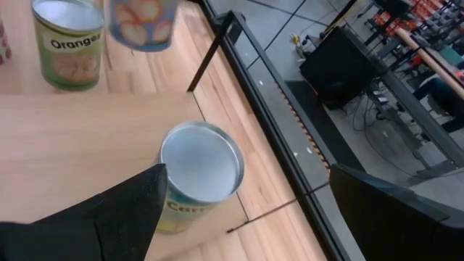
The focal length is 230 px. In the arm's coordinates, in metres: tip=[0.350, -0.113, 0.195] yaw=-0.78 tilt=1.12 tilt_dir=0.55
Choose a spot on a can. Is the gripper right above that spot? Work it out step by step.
Can: at (201, 170)
Going straight down, the gripper lands at: (166, 250)
Offset right in the picture ≈ -0.004 m
Offset up in the picture ≈ 0.034 m
Picture right, in the arm's axes = (cos(yaw), sin(yaw)) = (cos(-0.78), sin(-0.78)) = (0.711, -0.703)
Picture up, in the arm's axes = (-sin(yaw), cos(yaw)) = (0.703, 0.711)
Move = offset right × picture right + offset up × picture up = -0.004 × (0.711, -0.703) + 0.034 × (0.703, 0.711) = (0.021, 0.027) m
New position = tip + move = (0.350, -0.113) + (0.021, 0.027) = (0.371, -0.086) m
Distance to move = √(0.021² + 0.027²) = 0.034 m
Lined up (within 0.02 m)? 0.034 ≥ 0.02, so no
